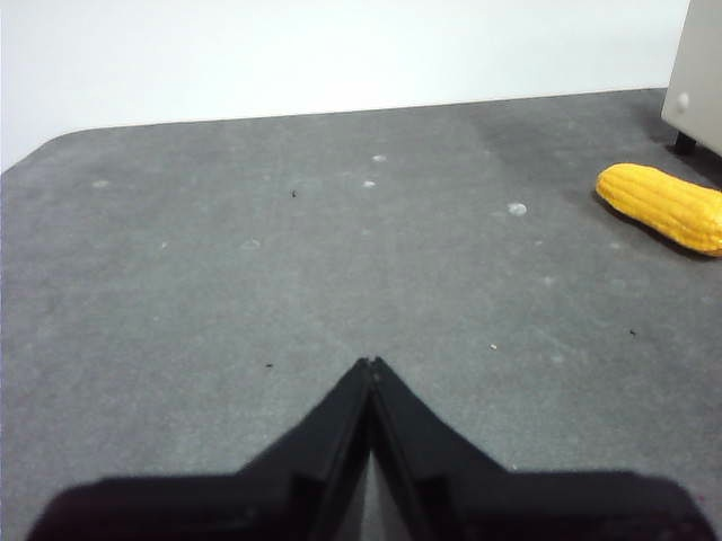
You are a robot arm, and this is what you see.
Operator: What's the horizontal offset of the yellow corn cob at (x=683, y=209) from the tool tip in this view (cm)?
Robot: right: 22.2 cm
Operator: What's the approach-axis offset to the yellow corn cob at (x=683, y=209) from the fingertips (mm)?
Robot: approximately 254 mm
